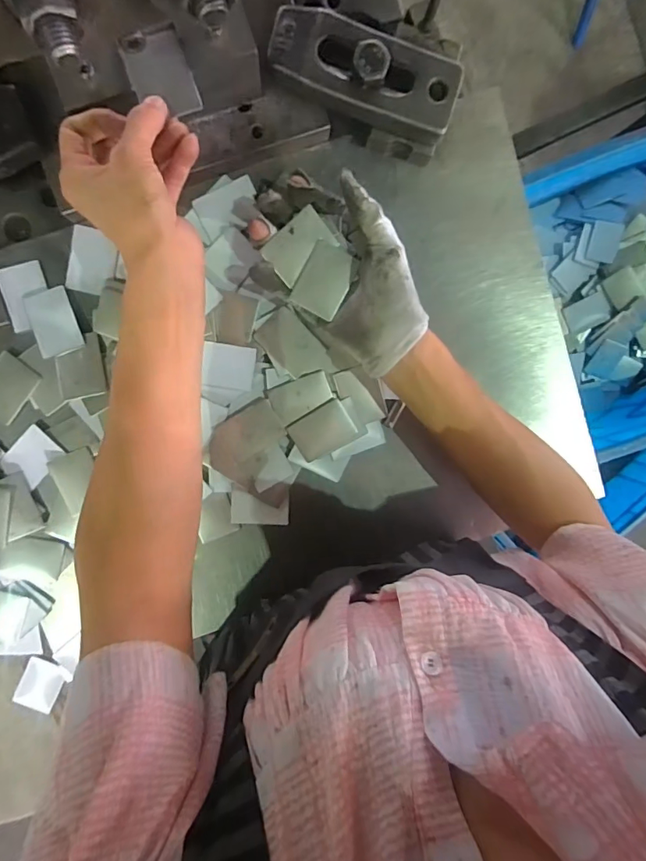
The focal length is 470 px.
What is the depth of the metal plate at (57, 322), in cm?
35.8
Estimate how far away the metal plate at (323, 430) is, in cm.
38.0
